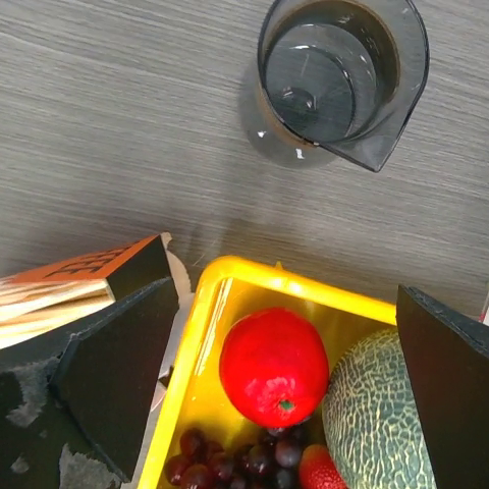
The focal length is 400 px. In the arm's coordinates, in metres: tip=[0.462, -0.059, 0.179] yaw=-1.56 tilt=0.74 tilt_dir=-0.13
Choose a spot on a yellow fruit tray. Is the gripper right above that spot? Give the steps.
Yellow fruit tray: pixel (226, 303)
Spot straight below the gripper: (260, 237)
Offset right in the image ≈ -0.027 m
Offset up in the image ≈ -0.049 m
Image right, in the arm's axes = (cos(yaw), sin(yaw)) = (cos(-1.56), sin(-1.56)) = (0.011, -1.000)
Image up, in the arm's axes = (-sin(yaw), cos(yaw)) = (1.000, 0.011)
Move = offset right · image right + offset up · image up = -0.027 · (0.011, -1.000) + (-0.049) · (1.000, 0.011) = (-0.049, 0.026) m
Goal = tip + move = (0.462, -0.059) + (-0.049, 0.026) = (0.413, -0.033) m
Length of the move = √((-0.049)² + 0.026²) = 0.055 m
Lined up (within 0.02 m)? 0.055 ≥ 0.02, so no
